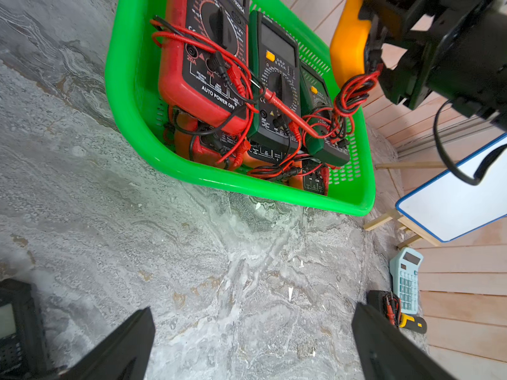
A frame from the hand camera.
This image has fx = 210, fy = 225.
Does the basket located at 130,95 appear somewhere other than left of the photo's centre? No
After a pan to centre the basket located at 130,95 that stops halfway, on which side of centre does the basket located at 130,95 remain, left or right? Left
From the camera's view, which way should the black multimeter located at 2,334 not be slid if it is meant to get closer to the red multimeter located at 194,90 sideways: right or left? Left
To push the black multimeter located at 2,334 out of the shot without it ever being centred, should the camera turn left or right? Right
